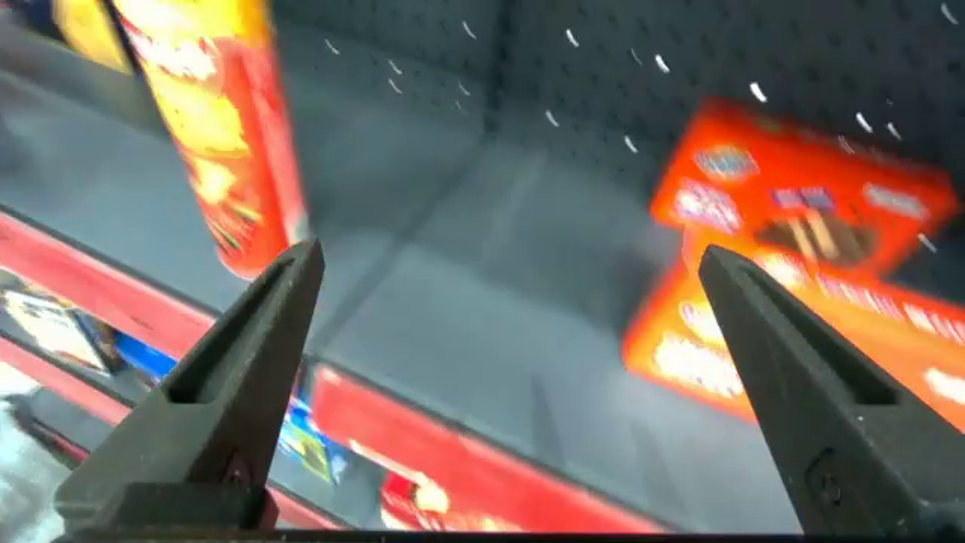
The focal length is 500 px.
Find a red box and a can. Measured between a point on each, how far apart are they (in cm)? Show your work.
Red box: at (778, 186), depth ≈ 34.8 cm
Can: at (202, 42), depth ≈ 21.8 cm
Difference in the image plane ≈ 33.6 cm
Depth difference = 34.8 − 21.8 = 13.0 cm
Distance = √(difference in the image plane² + depth difference²) = √(33.6² + 13.0²) = 36.0 cm
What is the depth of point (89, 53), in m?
0.523
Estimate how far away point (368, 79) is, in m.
0.500
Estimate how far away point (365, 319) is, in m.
0.325
